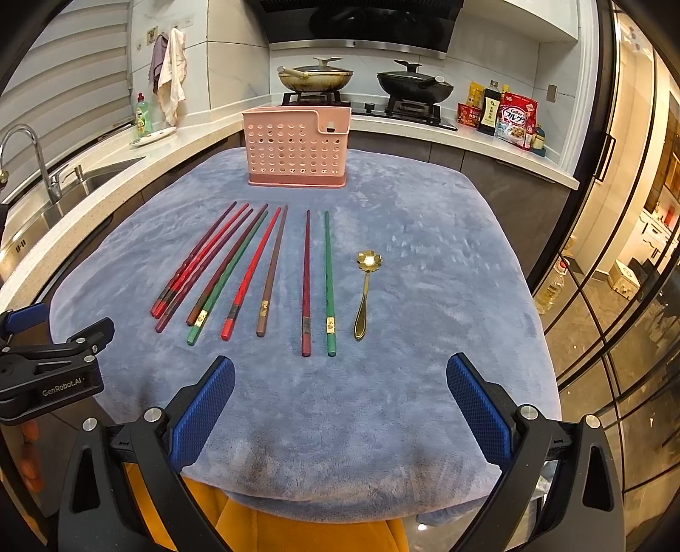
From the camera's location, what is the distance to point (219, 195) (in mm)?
420

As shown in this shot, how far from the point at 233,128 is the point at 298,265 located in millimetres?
750

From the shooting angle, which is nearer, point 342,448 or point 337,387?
point 342,448

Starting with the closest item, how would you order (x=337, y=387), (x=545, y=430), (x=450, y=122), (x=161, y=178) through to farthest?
1. (x=545, y=430)
2. (x=337, y=387)
3. (x=161, y=178)
4. (x=450, y=122)

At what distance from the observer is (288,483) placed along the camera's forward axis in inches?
5.78

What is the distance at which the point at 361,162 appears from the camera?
1.857 ft

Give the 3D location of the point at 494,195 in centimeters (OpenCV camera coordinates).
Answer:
(57.0, -33.4, 82.6)

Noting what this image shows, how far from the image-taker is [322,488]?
14.6 cm

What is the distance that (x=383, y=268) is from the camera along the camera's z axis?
0.309 m

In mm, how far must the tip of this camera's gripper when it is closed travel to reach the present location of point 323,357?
100

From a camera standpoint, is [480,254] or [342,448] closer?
[342,448]

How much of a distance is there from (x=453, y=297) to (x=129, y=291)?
39.8cm

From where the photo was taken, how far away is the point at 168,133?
0.685 m

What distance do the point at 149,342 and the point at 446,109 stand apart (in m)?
1.496

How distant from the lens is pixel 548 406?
18.7 cm

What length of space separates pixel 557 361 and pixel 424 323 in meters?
1.371

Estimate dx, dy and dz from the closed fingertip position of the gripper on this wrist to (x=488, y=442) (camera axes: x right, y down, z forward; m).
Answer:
(0.049, 0.017, -0.062)

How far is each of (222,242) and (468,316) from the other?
0.317 m

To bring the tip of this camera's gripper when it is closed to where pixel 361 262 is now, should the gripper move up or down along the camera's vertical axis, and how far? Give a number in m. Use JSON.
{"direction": "up", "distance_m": 0.064}

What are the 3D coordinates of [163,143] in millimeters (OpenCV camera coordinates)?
(-565, -452, 604)

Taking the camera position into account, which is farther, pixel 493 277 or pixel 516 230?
pixel 516 230

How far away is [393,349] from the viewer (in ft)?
0.768

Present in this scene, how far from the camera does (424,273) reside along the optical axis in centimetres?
30.6

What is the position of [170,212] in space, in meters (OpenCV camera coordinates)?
(-0.302, -0.128, 0.382)

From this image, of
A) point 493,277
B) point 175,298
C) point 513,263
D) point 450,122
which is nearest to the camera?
point 175,298

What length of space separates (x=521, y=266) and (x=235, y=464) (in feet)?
4.187

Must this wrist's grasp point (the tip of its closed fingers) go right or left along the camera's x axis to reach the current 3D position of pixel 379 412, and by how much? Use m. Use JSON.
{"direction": "right", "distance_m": 0.029}
